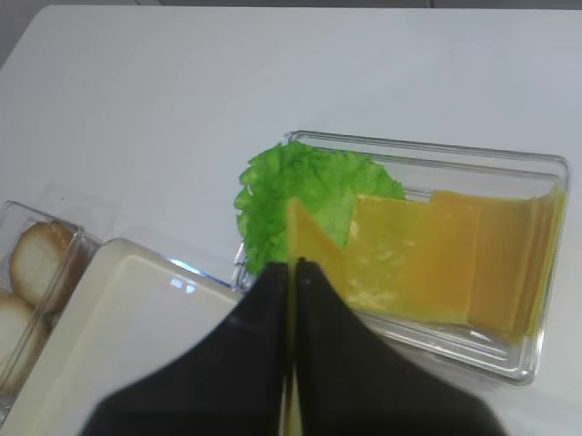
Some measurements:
Input: In the actual world, the point at (139, 244) is how far from the point at (354, 363)? Say it as you would aloud.
Output: Forty-four centimetres.
Input: What's the depth to the point at (326, 367)? Say it as you would aloud.
Output: Seven centimetres.
Input: the point at (505, 401) vs the point at (139, 244), which is further away
Output: The point at (139, 244).
Input: what depth is the point at (354, 363) at
Say it as you would aloud.
Output: Seven centimetres.
